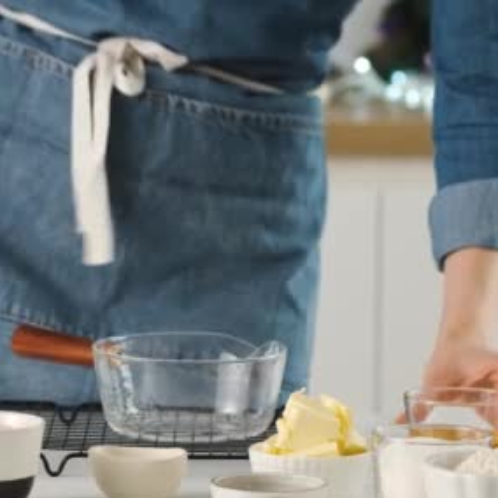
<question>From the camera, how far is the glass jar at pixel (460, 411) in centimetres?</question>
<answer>189 centimetres</answer>
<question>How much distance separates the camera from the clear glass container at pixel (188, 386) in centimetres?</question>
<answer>207 centimetres</answer>
